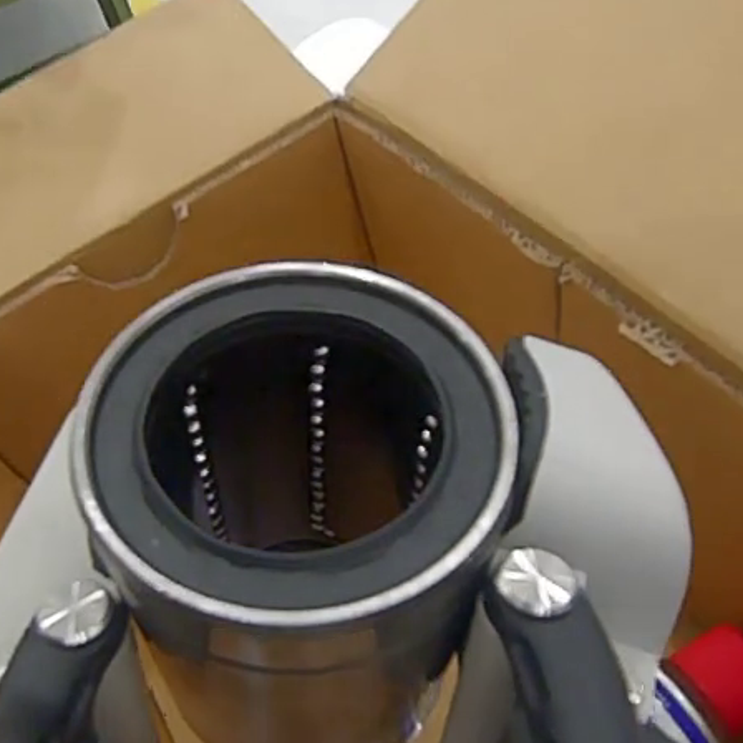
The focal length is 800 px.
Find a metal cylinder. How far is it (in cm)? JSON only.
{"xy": [294, 471], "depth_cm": 12.5}
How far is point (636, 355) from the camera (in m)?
0.25
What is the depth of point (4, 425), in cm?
37.7
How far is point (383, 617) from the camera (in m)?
0.08
